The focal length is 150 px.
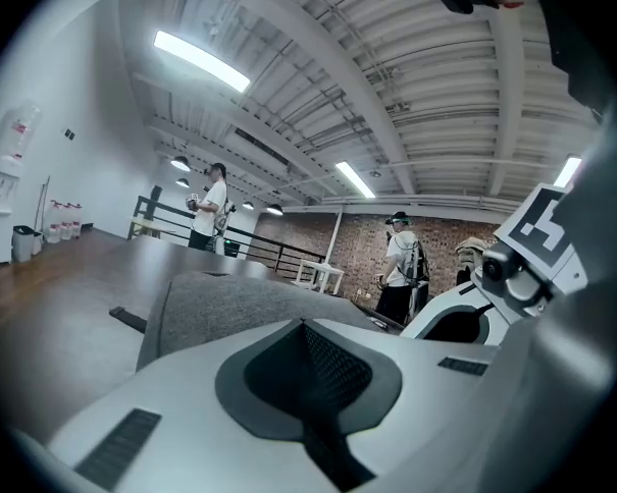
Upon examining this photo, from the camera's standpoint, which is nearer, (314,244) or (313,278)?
(313,278)

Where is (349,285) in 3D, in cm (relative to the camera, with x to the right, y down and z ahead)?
(115.4, 111.5, 422.9)

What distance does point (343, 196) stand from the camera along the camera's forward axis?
14.865ft

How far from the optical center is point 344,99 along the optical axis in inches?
64.79

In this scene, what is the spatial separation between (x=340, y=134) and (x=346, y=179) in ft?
5.270

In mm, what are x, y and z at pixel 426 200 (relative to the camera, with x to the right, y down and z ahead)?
(2718, -1032, 2953)

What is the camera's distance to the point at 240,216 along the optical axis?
5.596 m

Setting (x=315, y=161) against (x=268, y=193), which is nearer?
(x=315, y=161)

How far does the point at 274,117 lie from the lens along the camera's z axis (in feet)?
7.638

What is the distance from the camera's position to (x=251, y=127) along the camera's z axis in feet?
7.732

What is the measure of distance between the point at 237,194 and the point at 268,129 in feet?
11.430

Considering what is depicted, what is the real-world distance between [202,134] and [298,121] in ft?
9.800

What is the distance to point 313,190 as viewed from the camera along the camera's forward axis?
15.939 feet

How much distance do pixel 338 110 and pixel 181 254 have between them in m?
2.729

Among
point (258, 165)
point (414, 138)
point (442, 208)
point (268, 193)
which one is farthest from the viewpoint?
point (268, 193)

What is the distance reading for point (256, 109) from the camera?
2.162 meters

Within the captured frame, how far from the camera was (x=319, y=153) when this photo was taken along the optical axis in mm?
3208
